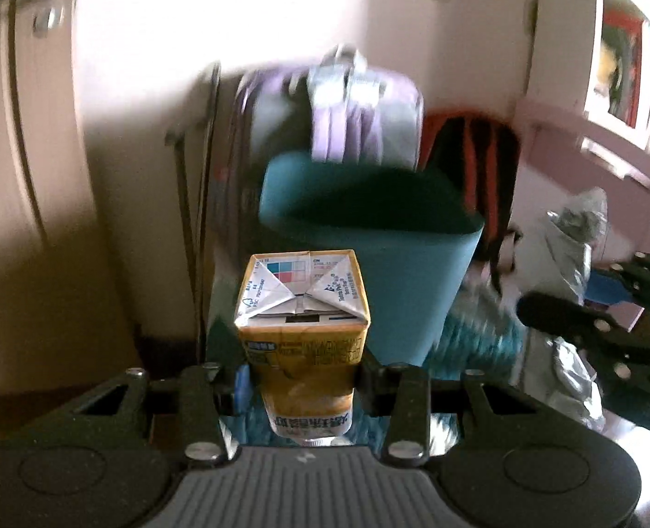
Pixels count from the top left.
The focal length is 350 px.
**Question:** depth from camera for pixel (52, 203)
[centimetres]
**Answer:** 51.4 cm

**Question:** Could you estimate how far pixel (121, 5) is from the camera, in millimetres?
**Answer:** 437 mm

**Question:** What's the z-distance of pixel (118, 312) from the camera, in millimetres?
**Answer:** 711 mm

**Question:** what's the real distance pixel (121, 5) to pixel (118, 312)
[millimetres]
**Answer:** 688 mm

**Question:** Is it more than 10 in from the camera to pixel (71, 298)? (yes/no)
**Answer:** Yes

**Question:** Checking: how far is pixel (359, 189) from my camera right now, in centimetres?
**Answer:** 48.4 cm

